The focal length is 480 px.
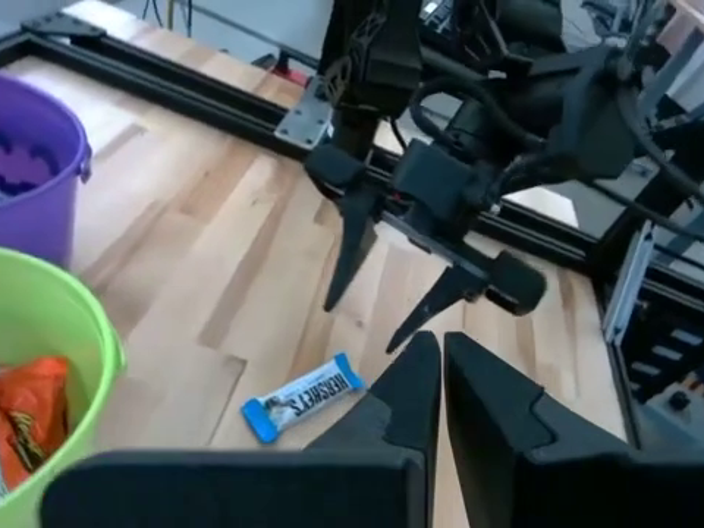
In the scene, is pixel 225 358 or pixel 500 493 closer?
pixel 500 493

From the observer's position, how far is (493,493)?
0.067 m

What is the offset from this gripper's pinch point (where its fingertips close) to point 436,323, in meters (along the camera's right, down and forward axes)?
(0.065, 0.040, 0.367)

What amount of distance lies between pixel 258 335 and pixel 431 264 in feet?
0.718

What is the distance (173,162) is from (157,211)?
0.260ft

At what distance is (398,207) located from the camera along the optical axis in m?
0.339

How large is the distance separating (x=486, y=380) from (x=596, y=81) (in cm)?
24.9

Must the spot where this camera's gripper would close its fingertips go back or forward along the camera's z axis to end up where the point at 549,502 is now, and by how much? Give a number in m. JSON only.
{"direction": "back", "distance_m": 0.060}

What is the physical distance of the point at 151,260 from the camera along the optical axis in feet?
1.388

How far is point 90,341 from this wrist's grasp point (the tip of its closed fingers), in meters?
0.225

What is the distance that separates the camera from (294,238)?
49.3 centimetres

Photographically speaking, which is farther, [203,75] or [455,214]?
[203,75]

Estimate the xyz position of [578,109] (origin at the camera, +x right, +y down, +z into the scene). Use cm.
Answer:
(12.9, -8.8, 25.9)

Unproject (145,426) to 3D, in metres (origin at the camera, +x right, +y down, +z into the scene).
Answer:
(-0.137, 0.108, 0.330)

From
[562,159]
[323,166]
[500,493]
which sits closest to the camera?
[500,493]

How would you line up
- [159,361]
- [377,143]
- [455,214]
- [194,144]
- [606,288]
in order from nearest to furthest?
1. [455,214]
2. [159,361]
3. [194,144]
4. [606,288]
5. [377,143]

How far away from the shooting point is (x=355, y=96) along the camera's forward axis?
51.1 centimetres

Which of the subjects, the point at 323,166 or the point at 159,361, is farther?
the point at 159,361

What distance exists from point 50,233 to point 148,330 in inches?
3.77

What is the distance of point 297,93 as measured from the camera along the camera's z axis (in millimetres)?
688

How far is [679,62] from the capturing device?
115.22 inches

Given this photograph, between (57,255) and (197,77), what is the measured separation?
0.346 meters

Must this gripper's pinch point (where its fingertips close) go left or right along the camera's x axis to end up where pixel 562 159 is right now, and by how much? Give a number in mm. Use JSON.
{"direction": "right", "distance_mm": 102}

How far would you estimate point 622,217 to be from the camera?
0.556m

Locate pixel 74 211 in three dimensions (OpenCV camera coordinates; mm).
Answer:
(-191, -36, 348)

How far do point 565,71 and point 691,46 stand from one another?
3.535 m

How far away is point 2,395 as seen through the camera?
0.272m
